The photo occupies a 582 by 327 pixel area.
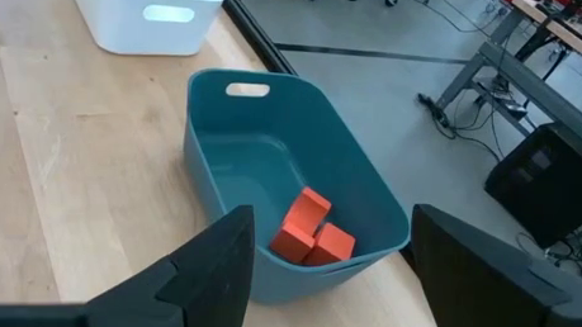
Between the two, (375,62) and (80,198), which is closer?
(80,198)

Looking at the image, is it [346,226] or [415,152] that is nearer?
[346,226]

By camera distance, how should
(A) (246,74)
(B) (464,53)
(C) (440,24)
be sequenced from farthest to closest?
(C) (440,24) > (B) (464,53) > (A) (246,74)

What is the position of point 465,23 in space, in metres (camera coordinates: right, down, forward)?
(1.936, -1.550, 4.469)

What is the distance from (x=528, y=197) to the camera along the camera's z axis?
84.66 inches

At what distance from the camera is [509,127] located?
9.345 ft

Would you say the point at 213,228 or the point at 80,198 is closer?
the point at 213,228

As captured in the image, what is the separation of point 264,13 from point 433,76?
1.381 metres

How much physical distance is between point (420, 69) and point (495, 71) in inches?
21.69

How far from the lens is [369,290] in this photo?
37.1 centimetres

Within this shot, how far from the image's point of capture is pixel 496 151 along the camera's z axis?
2.646 m

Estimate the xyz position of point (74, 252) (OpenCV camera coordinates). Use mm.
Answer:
(-149, 61, 282)

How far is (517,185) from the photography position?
2.174 m

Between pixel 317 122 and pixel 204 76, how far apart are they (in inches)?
4.82

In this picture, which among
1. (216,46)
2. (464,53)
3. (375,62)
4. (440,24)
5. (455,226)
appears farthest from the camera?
(440,24)

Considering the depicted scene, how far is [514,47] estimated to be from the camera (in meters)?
2.694

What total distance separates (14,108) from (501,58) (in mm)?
2614

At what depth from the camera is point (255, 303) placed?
1.033ft

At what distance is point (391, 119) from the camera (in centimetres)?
236.4

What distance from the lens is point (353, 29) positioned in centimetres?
303.5

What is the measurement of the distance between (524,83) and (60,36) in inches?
96.50

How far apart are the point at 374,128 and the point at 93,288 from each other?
205.4 cm

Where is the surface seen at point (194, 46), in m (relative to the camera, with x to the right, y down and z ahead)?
(-0.114, -0.139, 0.483)
